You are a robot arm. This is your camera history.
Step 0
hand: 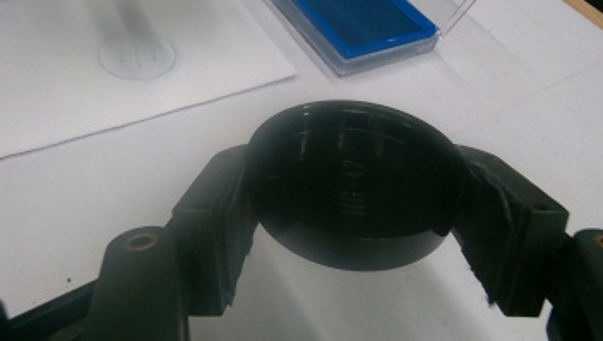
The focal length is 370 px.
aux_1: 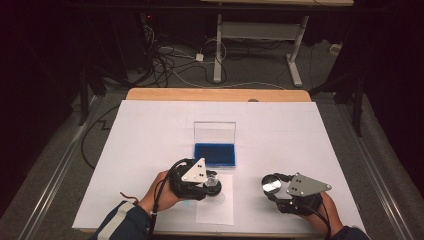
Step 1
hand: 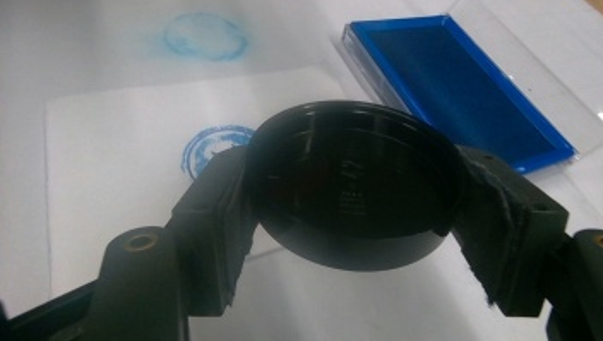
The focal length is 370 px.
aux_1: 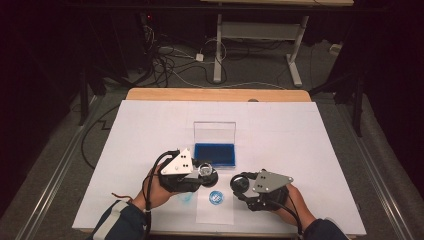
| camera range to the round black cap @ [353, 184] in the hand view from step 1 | 93 mm |
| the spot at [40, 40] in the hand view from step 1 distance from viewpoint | 204 mm |
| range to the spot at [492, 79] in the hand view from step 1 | 229 mm |
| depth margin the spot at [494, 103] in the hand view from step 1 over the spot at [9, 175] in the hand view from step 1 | 58 mm |
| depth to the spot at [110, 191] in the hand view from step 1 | 161 mm |
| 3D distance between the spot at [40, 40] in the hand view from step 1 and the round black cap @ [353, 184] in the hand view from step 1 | 203 mm |
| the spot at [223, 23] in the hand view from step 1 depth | 238 mm |
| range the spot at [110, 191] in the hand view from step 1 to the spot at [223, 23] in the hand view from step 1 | 132 mm |
